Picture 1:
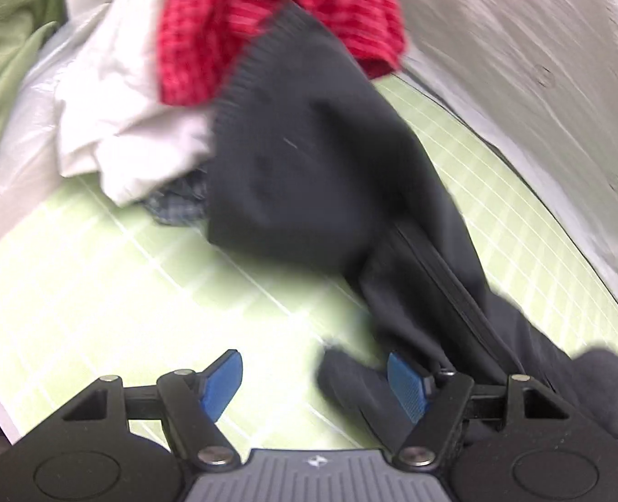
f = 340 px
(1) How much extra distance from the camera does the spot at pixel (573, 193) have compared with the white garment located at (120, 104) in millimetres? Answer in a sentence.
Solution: The range offset of the spot at pixel (573, 193) beyond the white garment located at (120, 104) is 188 millimetres.
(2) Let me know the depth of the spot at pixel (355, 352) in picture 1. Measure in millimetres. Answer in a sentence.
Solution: Looking through the camera, the spot at pixel (355, 352) in picture 1 is about 272 millimetres away.
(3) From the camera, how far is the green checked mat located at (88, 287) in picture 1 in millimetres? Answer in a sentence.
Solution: The depth of the green checked mat located at (88, 287) in picture 1 is 237 millimetres.
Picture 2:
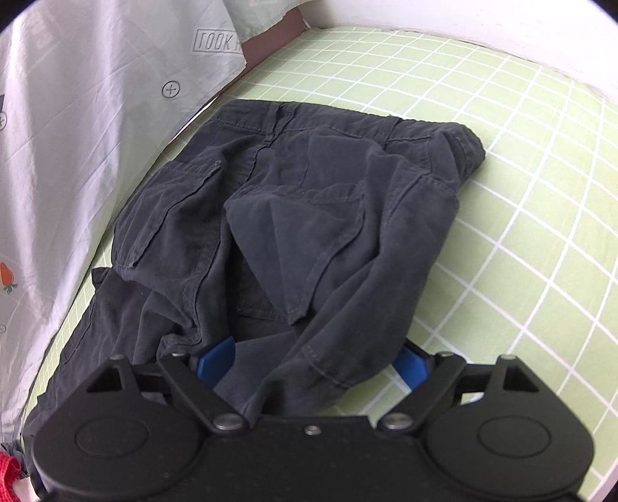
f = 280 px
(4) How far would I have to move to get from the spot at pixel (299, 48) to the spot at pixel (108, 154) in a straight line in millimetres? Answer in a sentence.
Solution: The estimated distance from the spot at pixel (108, 154) to the spot at pixel (299, 48) is 376 millimetres.
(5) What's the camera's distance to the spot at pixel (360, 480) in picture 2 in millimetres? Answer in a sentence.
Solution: The spot at pixel (360, 480) in picture 2 lies at roughly 40 millimetres from the camera.
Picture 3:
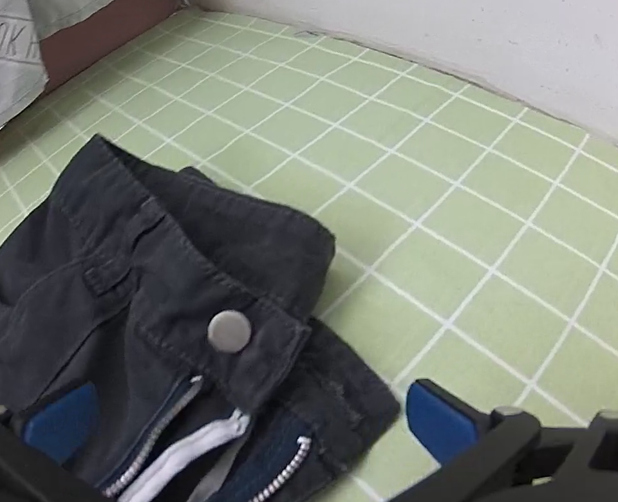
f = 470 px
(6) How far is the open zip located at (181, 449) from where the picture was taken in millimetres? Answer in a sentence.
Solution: The distance between the lens and the open zip located at (181, 449) is 153 millimetres.
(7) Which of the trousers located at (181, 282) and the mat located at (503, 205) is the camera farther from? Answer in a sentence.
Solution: Of the trousers located at (181, 282) and the mat located at (503, 205), the more remote from the camera is the mat.
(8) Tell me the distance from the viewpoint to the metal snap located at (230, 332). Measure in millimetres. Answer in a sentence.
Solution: The range from the camera to the metal snap located at (230, 332) is 181 millimetres.
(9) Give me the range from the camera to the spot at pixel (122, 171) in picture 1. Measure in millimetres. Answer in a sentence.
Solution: Relative to the camera, the spot at pixel (122, 171) in picture 1 sits at a depth of 252 millimetres.
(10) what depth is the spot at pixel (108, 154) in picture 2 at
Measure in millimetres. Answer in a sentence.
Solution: The camera sees the spot at pixel (108, 154) in picture 2 at a depth of 315 millimetres.
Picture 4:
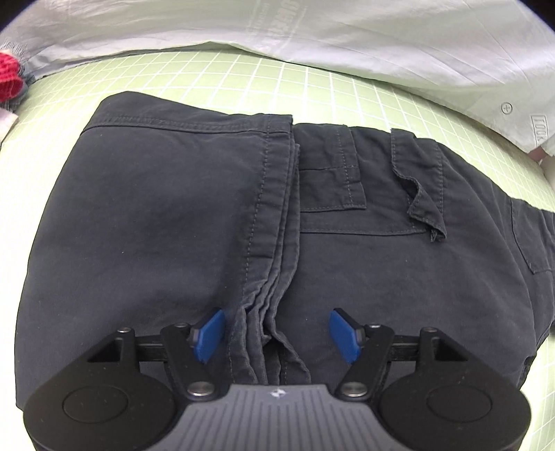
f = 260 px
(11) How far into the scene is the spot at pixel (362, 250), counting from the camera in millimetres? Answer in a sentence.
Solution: Relative to the camera, the spot at pixel (362, 250) sits at a depth of 183 millimetres.
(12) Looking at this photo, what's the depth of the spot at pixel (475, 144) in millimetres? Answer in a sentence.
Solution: The camera is separated from the spot at pixel (475, 144) by 332 millimetres.
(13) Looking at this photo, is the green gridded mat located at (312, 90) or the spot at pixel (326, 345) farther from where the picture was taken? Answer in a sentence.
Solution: Of the green gridded mat located at (312, 90) and the spot at pixel (326, 345), the more distant from the viewpoint is the green gridded mat located at (312, 90).
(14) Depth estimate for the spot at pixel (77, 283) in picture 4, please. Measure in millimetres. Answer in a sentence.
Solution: The range from the camera to the spot at pixel (77, 283) in picture 4 is 130 millimetres.
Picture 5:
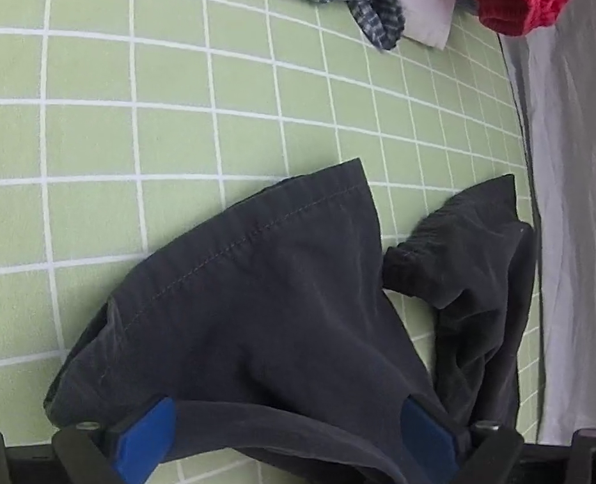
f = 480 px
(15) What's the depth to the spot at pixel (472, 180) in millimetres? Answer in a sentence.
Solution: In this image, the depth of the spot at pixel (472, 180) is roughly 444 millimetres.
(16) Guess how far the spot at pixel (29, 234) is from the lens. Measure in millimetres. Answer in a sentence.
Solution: The camera is separated from the spot at pixel (29, 234) by 185 millimetres.
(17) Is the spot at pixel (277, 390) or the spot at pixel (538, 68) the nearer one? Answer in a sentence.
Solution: Looking at the spot at pixel (277, 390) and the spot at pixel (538, 68), the camera sits closer to the spot at pixel (277, 390).
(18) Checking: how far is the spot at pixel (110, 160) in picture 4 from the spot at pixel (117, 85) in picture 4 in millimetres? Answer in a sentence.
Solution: Measured point to point, the spot at pixel (110, 160) in picture 4 and the spot at pixel (117, 85) in picture 4 are 260 millimetres apart.
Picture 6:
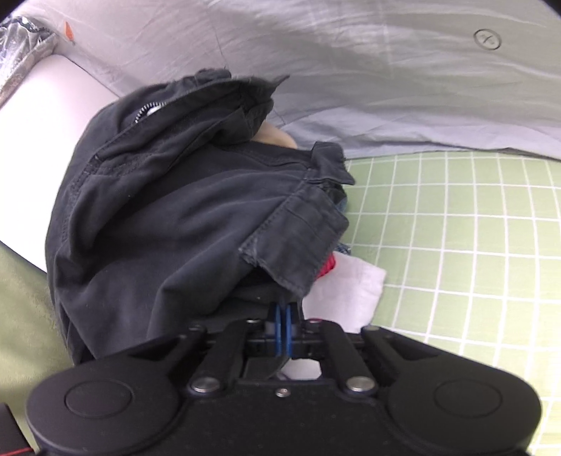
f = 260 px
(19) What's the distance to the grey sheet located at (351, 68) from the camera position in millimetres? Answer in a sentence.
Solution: Along the camera's viewing axis, the grey sheet located at (351, 68) is 282 millimetres out.
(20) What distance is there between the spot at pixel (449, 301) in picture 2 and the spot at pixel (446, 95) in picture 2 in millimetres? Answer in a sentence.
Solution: In the real scene, the spot at pixel (449, 301) in picture 2 and the spot at pixel (446, 95) in picture 2 are separated by 220 millimetres, point to point.
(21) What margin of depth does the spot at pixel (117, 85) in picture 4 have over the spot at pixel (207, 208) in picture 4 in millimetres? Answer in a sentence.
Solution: The spot at pixel (117, 85) in picture 4 is more remote from the camera than the spot at pixel (207, 208) in picture 4 by 121 millimetres.
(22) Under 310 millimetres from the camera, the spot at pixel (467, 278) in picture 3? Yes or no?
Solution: Yes
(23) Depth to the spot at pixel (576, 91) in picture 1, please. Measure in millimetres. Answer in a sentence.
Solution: The distance from the camera to the spot at pixel (576, 91) in picture 1 is 331 millimetres.
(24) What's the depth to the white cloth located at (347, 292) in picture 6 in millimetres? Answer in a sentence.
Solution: The z-distance from the camera to the white cloth located at (347, 292) in picture 6 is 261 millimetres.
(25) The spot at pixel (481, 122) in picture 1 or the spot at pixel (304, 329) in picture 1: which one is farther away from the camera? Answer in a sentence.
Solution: Of the two, the spot at pixel (481, 122) in picture 1 and the spot at pixel (304, 329) in picture 1, the farther is the spot at pixel (481, 122) in picture 1.
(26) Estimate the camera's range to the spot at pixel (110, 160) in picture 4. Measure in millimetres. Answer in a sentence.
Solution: From where the picture was taken, the spot at pixel (110, 160) in picture 4 is about 150 millimetres away.
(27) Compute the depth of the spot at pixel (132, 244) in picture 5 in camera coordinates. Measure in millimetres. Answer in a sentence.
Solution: The camera sees the spot at pixel (132, 244) in picture 5 at a depth of 220 millimetres.
